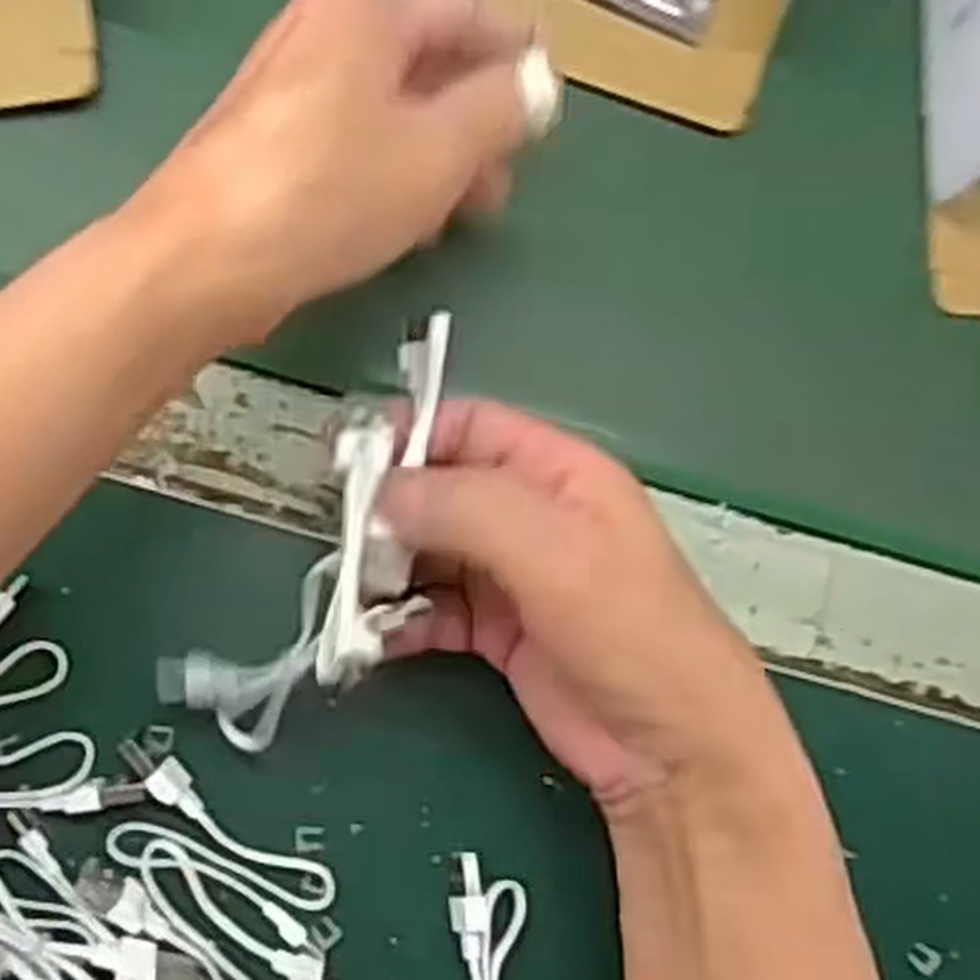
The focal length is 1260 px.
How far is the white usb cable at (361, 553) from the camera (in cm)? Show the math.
Endpoints: (447, 313), (165, 705)
Actual span ≈ 12.4 cm
Span in pixels = √((447 - 165)² + (705 - 313)²) = 483 px
Distance from the camera = focal length · actual span / span in pixels = 1260 · 12.4 / 483 = 32.3 cm
